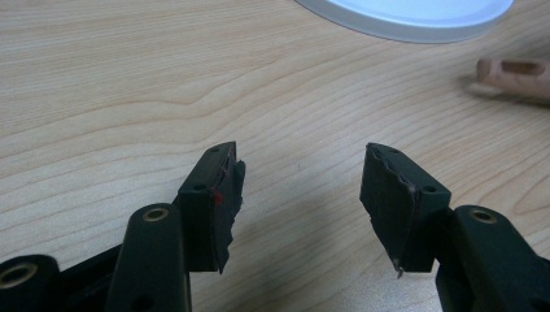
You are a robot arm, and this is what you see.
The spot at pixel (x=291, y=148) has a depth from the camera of 14 cm.
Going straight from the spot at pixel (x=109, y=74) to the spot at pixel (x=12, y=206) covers 8 cm.
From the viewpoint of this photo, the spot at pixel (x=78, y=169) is 13 cm away.
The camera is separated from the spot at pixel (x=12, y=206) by 12 cm.
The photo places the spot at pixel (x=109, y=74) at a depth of 16 cm.
